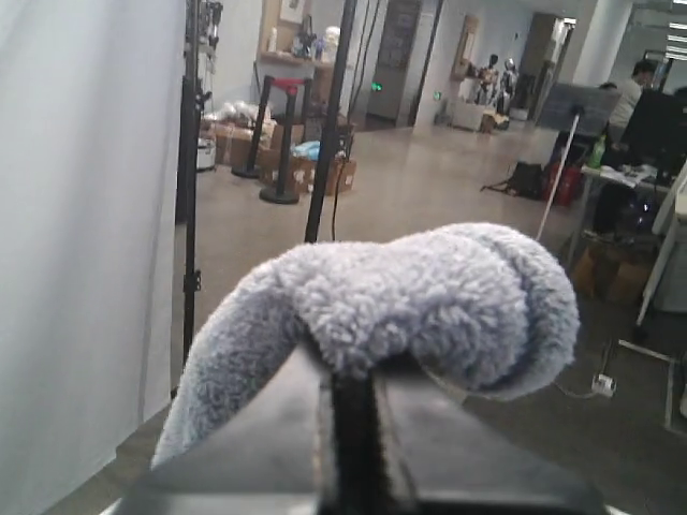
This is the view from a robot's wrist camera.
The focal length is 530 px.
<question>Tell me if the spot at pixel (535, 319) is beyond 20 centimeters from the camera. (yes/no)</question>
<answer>No.</answer>
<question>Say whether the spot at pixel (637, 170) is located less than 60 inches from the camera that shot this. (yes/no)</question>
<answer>No.</answer>
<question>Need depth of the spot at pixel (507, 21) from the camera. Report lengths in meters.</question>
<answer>About 4.903 meters.</answer>
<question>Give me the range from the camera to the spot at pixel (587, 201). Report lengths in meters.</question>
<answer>About 3.586 meters.</answer>
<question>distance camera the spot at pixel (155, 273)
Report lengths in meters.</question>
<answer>About 1.287 meters.</answer>
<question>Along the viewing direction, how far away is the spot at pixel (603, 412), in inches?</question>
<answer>About 88.8 inches.</answer>
